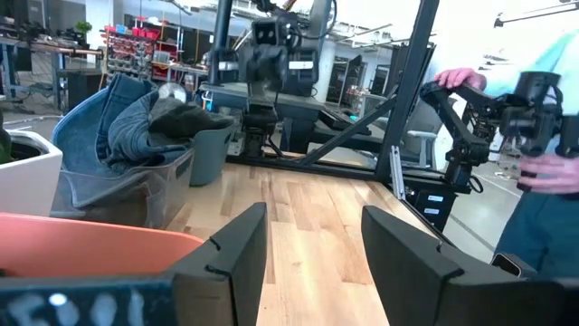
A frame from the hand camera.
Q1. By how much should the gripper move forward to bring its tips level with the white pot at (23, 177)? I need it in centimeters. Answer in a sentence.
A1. The remaining forward travel before the fingers are even with the white pot at (23, 177) is 16.7 centimetres.

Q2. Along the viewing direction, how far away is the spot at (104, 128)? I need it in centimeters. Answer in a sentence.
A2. The distance between the lens and the spot at (104, 128) is 38.9 centimetres.

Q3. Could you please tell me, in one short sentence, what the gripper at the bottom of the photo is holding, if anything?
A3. The gripper isn't holding anything between its fingers.

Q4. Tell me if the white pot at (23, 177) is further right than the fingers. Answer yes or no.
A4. No.

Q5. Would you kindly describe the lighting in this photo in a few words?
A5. Bright indoor lighting, overexposed in places.

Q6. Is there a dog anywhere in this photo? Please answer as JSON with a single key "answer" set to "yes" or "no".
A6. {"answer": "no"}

